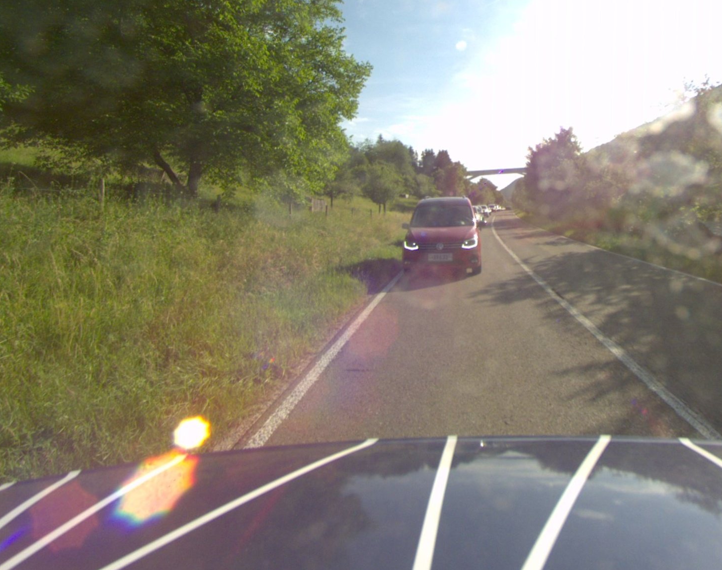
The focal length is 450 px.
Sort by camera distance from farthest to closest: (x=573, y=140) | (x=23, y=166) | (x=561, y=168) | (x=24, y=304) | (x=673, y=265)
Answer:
(x=573, y=140) → (x=561, y=168) → (x=23, y=166) → (x=673, y=265) → (x=24, y=304)

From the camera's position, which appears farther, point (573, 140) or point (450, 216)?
point (573, 140)

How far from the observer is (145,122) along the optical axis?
14.0 m

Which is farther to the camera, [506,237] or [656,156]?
[506,237]

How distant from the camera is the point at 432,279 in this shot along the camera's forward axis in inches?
404

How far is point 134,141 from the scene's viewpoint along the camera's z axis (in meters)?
14.9

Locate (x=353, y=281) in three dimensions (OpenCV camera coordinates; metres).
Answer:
(-0.06, -0.09, 9.62)

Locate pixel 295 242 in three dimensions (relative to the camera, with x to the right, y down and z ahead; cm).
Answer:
(-175, -129, 1375)

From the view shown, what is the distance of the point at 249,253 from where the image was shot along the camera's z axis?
10047mm

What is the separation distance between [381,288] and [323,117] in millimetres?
8001

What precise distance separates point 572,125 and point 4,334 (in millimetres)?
43593

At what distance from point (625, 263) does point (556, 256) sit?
2475mm

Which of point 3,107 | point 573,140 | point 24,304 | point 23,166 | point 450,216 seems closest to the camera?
point 24,304

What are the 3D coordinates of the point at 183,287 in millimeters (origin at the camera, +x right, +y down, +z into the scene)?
(-2666, -19, 7934)

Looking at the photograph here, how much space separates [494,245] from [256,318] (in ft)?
43.7

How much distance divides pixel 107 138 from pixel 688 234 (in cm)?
1926

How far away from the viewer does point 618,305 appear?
6.59m

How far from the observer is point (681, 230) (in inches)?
553

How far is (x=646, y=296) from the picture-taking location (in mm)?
6937

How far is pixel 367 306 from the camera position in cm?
809

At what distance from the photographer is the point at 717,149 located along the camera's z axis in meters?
14.3

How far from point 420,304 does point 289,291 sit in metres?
2.39
